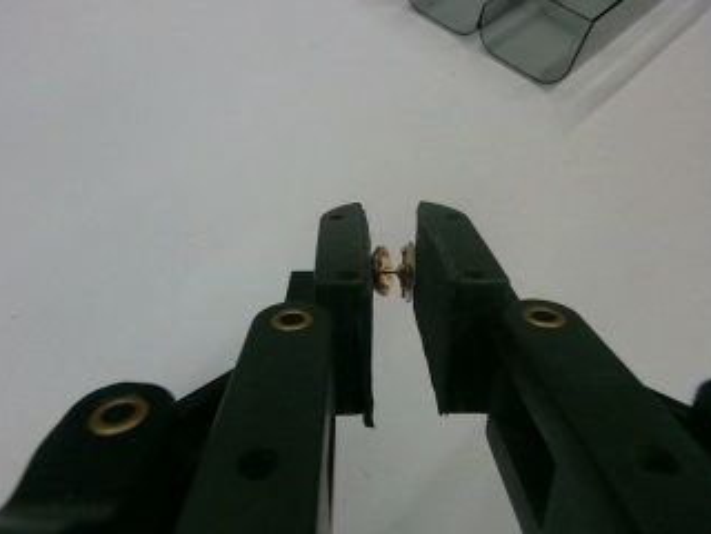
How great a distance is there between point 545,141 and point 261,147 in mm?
151

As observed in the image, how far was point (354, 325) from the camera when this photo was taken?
3.26 inches

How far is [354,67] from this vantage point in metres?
0.284

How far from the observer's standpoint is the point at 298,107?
0.869 feet

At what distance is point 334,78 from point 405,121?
52 mm

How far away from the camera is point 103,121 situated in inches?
10.03

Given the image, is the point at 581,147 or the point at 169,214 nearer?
the point at 169,214

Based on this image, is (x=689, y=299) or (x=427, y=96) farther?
(x=427, y=96)

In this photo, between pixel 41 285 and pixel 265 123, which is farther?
pixel 265 123

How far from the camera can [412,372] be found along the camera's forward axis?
0.188 meters

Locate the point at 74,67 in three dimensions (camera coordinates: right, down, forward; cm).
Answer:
(-16.2, -11.5, 27.7)

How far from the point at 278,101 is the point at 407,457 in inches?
7.70

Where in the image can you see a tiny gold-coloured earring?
[394,270]

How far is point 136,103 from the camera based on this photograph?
0.862 feet

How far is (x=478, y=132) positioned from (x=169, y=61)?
183mm

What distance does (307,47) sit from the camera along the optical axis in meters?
0.292

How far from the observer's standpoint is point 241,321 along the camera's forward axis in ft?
0.649

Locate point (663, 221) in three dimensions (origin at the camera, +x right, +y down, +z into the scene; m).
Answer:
(0.149, -0.022, 0.231)
